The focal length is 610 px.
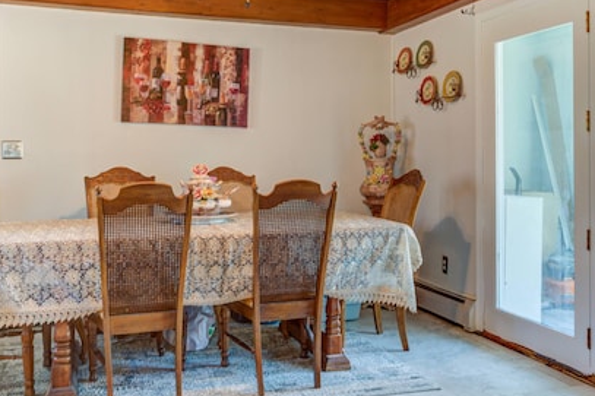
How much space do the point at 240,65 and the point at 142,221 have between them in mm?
2476

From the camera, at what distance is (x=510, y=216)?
12.3ft

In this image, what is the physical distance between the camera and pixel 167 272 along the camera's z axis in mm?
2812

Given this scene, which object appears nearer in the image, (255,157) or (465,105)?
(465,105)

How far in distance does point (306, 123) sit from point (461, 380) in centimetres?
261

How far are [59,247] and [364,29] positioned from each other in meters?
3.30

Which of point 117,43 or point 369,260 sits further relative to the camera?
point 117,43

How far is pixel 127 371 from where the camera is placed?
3343 millimetres

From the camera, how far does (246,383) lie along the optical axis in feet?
10.4

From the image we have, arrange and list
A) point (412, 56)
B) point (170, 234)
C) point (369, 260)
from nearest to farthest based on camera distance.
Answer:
point (170, 234)
point (369, 260)
point (412, 56)

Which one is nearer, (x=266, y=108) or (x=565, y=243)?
(x=565, y=243)

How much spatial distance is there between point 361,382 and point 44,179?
276cm

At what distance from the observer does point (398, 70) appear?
510 cm

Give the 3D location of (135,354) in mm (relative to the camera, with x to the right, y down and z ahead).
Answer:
(-950, 919, 3695)

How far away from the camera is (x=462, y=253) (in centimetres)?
422

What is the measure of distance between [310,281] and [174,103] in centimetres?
225

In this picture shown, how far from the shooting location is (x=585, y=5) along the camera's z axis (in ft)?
9.90

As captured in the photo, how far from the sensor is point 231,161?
491 cm

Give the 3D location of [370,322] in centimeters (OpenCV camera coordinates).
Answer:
(52, 88, 432)

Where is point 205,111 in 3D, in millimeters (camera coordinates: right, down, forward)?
(-715, -676, 4806)

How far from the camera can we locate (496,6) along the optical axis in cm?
375

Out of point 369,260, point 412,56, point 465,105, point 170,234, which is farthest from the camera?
point 412,56

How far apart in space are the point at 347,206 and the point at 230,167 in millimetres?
1075
